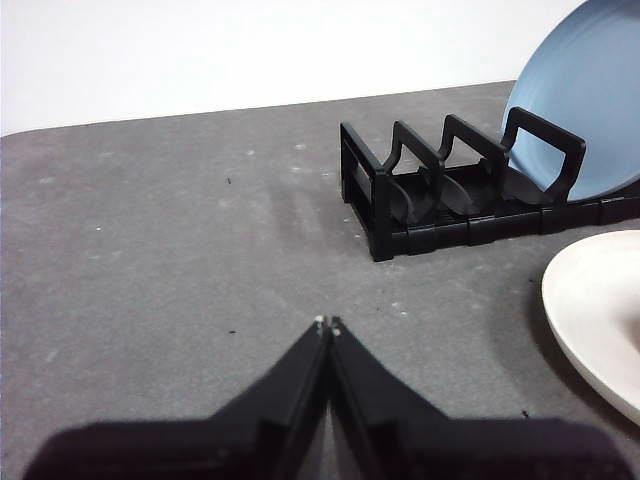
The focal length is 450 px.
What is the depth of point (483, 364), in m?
0.269
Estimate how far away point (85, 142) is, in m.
0.630
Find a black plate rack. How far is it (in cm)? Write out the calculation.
Position in the image: (430, 209)
Edge pixels: (342, 193), (579, 171)
Span in the image = √((579 − 342)² + (193 − 171)²) = 238 px
Actual span ≈ 20.4 cm
Distance = focal length × actual span / span in the image = 450 × 20.4 / 238 = 38.6 cm
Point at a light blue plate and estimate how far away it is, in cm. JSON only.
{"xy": [578, 82], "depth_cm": 42.5}
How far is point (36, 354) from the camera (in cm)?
29.0
